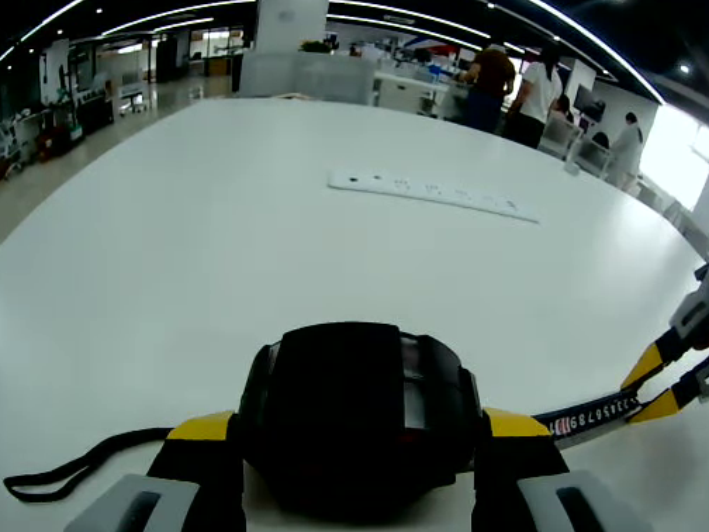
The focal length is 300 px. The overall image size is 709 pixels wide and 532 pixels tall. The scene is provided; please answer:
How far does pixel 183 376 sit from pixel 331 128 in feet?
1.699

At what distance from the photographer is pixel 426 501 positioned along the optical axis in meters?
0.109

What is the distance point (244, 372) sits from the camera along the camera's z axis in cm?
15.4

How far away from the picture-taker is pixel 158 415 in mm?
121

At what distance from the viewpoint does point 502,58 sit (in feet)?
6.852

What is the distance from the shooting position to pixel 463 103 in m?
2.690

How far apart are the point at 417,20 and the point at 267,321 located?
267.67 inches

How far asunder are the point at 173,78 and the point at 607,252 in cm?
681.3

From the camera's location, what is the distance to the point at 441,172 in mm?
437

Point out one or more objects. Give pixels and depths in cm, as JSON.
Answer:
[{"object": "black tape measure case", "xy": [359, 407], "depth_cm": 6.6}]

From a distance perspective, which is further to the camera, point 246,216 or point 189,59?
point 189,59

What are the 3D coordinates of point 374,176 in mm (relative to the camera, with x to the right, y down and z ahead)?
(26, -117, 377)

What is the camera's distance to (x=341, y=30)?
4643 mm

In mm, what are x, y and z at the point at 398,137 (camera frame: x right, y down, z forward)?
(87, -260, 558)

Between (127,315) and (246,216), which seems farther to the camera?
(246,216)

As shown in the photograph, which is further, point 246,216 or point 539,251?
point 539,251

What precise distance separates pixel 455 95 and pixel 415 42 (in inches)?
132.49

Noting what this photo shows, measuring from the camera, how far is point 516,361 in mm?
182
